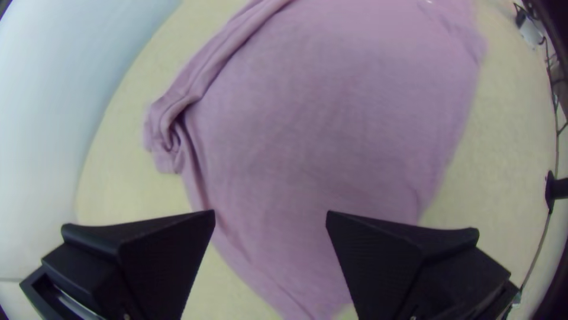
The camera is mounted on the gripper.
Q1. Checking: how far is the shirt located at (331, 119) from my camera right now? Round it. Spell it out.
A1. seventeen centimetres

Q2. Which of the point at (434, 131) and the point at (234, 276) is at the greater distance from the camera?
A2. the point at (234, 276)

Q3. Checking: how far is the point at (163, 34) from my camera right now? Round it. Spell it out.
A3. thirty centimetres

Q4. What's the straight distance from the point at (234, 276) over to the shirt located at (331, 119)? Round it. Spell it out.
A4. eighteen centimetres

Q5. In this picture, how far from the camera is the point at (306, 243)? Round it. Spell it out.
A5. sixteen centimetres

